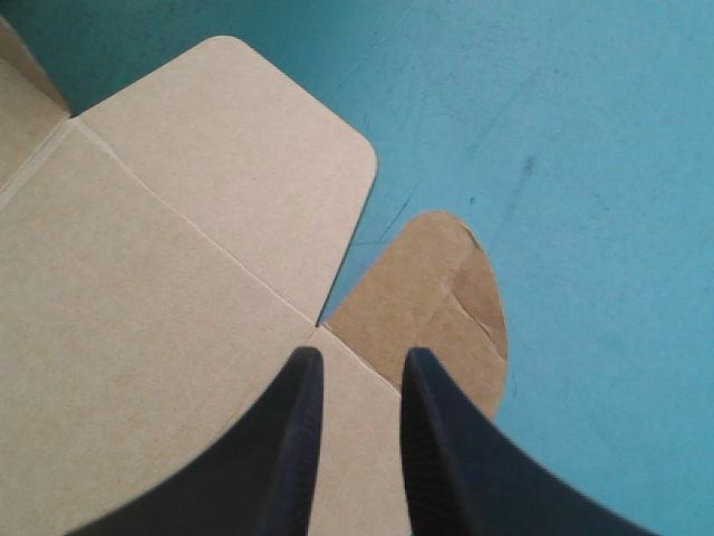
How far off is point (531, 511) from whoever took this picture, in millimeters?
64 millimeters
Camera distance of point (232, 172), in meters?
0.300 meters
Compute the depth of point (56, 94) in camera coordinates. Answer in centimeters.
31.5 centimeters
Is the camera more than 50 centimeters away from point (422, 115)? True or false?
false
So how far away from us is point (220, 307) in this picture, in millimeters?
287 millimeters
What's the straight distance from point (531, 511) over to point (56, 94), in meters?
0.334 meters
